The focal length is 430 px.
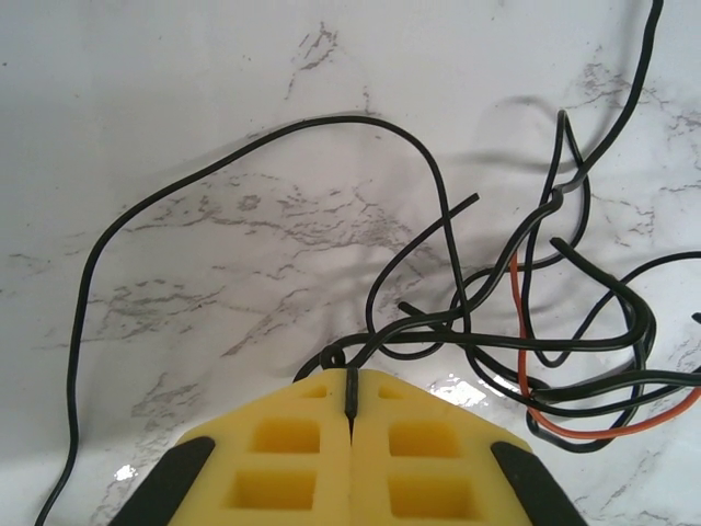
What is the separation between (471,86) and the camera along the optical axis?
4.78 inches

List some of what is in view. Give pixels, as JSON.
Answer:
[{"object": "black cable", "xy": [351, 398]}]

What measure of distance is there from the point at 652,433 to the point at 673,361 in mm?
27

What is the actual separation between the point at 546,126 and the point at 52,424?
0.522 feet

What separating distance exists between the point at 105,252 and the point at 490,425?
0.314 feet

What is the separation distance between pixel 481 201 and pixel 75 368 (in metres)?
0.119

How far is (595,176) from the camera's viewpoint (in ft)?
0.437

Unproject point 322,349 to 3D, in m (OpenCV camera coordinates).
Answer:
(-0.007, 0.024, 0.121)

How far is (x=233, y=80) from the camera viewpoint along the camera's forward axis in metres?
0.108

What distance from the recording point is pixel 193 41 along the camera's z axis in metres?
0.105

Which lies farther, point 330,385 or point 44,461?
point 44,461

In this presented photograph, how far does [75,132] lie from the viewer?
0.333 feet

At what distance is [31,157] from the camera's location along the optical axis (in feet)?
0.329

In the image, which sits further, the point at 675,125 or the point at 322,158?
the point at 675,125

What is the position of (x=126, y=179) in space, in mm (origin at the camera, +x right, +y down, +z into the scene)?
(-55, -21, 105)

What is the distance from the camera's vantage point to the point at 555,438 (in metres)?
0.137

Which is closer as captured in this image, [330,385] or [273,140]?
[330,385]

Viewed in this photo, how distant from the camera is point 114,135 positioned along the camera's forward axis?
0.339 ft
